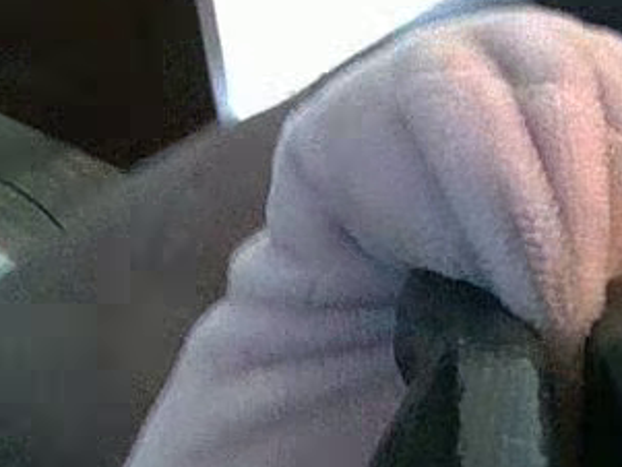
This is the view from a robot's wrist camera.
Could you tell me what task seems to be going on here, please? The gripper seems to be handling a piece of cloth.
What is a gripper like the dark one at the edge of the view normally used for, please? It is normally used for grasping and moving objects.
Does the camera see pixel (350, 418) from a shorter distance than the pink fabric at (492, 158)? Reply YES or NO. NO
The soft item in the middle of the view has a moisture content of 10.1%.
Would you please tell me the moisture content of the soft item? It is 10.1%.
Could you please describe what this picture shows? A blurry close-up shows a soft, pale pink folded cloth bunched up around a dark gripper, with a brownish-grey surface and a bright white area behind it.
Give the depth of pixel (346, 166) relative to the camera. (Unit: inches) Maybe 4.0 inches.
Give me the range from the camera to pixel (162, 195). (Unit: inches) It's 18.7 inches away.
